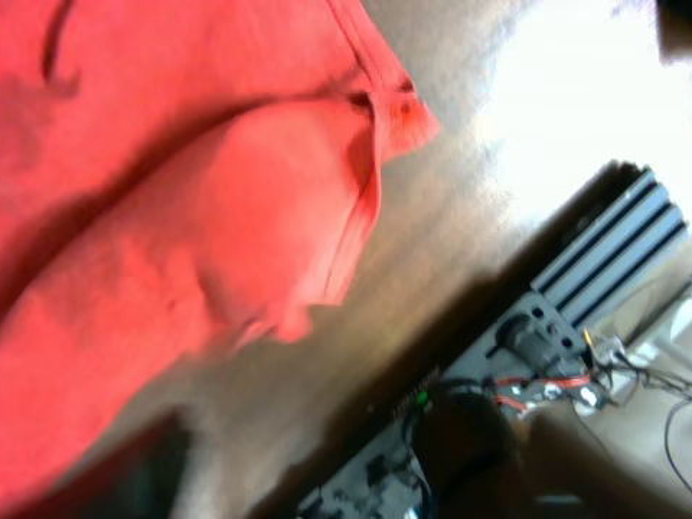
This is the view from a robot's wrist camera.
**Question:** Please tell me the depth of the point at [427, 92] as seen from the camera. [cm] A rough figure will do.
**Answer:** 26 cm

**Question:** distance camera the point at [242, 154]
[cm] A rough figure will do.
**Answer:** 21 cm

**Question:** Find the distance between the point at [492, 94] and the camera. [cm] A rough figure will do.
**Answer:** 27 cm

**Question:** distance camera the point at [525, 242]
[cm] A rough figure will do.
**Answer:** 30 cm

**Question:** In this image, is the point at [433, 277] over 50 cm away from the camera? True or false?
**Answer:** false

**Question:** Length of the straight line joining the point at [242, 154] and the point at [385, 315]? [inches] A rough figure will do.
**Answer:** 6 in

